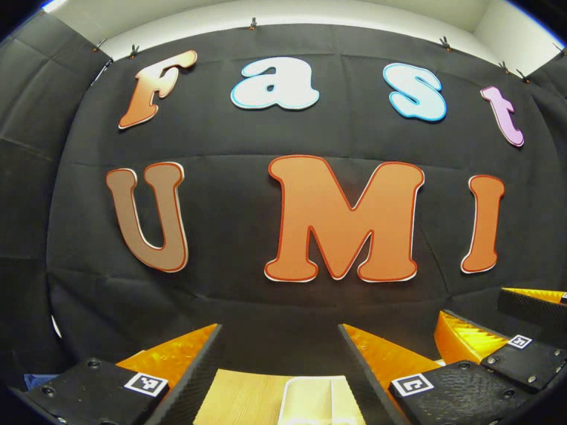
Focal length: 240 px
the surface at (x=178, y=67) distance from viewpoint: 57 cm.
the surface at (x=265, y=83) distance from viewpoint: 52 cm.
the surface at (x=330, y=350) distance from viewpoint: 53 cm.
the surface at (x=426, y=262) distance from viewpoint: 49 cm.
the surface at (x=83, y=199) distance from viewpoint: 53 cm.
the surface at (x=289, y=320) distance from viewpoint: 53 cm.
